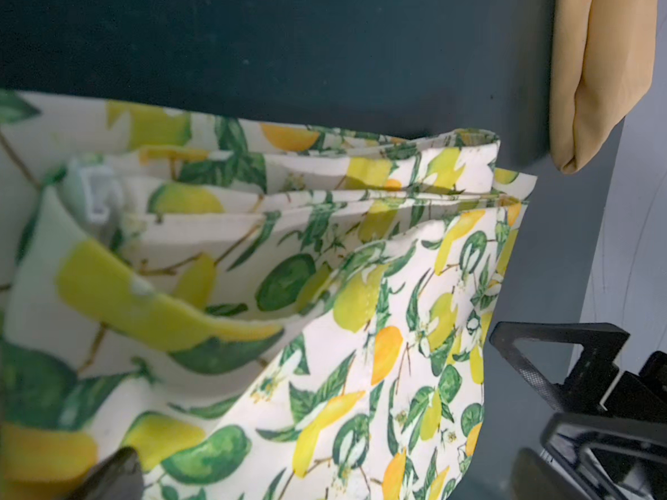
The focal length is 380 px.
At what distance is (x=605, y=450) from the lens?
0.521 feet

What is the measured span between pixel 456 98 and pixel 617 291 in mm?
472

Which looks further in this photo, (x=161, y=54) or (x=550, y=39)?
(x=550, y=39)

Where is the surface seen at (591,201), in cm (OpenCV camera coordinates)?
(28.8, -5.0, 43.2)

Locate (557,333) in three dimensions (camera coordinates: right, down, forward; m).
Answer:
(0.138, 0.048, 0.235)

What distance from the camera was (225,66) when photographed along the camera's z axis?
96mm

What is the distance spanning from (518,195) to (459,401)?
0.114 m

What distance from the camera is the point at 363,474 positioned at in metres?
0.159

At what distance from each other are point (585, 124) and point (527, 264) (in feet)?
0.332

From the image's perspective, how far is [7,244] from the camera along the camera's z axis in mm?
66

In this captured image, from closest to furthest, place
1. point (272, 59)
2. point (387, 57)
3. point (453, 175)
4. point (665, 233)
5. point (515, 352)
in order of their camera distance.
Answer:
1. point (272, 59)
2. point (387, 57)
3. point (453, 175)
4. point (515, 352)
5. point (665, 233)

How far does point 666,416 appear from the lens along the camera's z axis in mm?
206

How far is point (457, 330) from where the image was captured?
19.7 centimetres

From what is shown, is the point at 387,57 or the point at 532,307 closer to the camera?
the point at 387,57

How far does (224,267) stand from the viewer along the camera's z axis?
0.099m

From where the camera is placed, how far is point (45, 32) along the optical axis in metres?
0.070

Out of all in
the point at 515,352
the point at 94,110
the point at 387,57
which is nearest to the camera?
the point at 94,110

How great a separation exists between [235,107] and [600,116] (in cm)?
26.7

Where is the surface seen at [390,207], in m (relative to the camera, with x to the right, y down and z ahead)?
(0.020, -0.014, 0.138)

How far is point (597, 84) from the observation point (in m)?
0.254

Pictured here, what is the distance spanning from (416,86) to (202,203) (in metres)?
0.104

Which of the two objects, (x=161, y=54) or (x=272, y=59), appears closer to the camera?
(x=161, y=54)

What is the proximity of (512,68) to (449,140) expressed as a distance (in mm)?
90
